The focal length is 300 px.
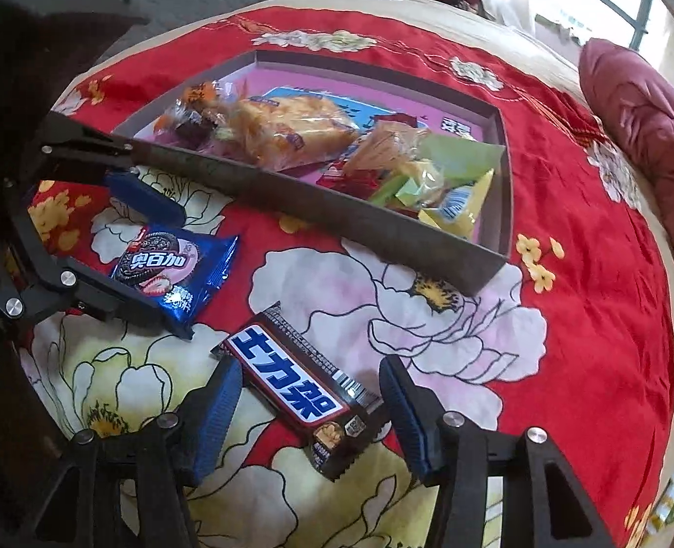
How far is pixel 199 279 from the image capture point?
138 mm

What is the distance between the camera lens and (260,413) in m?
0.115

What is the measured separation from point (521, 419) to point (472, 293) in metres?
0.076

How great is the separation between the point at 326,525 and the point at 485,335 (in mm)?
120

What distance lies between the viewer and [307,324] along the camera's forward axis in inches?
5.69

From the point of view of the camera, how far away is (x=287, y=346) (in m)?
0.122

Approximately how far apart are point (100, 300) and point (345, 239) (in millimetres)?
130

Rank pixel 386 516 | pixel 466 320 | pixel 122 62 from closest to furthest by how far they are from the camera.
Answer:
pixel 386 516, pixel 466 320, pixel 122 62

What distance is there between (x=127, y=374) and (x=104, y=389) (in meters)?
0.017

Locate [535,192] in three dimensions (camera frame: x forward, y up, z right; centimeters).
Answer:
(21.8, 7.3, 17.9)

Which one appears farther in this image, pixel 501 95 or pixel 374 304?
pixel 501 95

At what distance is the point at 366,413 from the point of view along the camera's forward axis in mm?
112

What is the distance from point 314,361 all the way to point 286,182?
93 millimetres

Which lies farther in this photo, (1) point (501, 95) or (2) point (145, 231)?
(1) point (501, 95)

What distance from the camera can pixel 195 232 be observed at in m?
0.169

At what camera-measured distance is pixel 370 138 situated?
175mm

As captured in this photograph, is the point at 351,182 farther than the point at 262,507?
Yes

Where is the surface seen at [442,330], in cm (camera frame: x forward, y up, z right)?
(14.7, -2.9, 5.5)

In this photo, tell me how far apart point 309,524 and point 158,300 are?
0.399 feet

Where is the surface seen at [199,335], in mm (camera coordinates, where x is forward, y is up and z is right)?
(133, -30, -67)

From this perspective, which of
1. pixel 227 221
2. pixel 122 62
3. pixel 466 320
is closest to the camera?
pixel 466 320

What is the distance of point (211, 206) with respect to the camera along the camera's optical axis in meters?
0.178

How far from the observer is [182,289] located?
0.131 m
